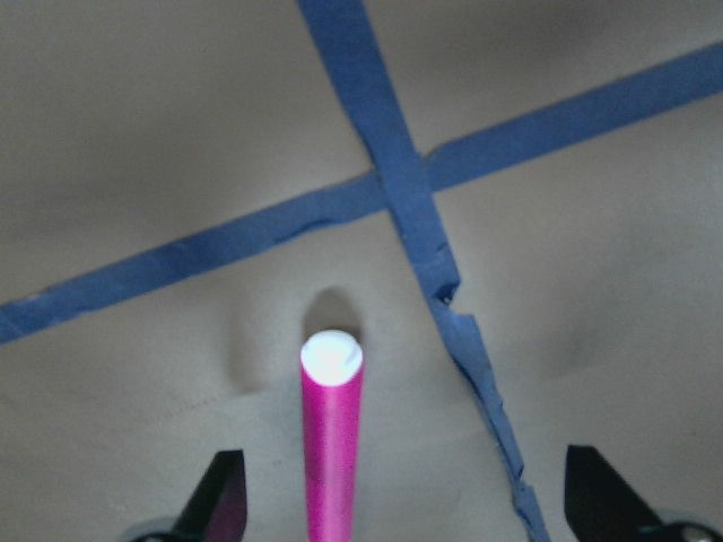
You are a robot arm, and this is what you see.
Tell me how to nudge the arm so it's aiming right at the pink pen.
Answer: 2.1cm left; 1.8cm up.
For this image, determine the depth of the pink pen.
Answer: 13.8cm.
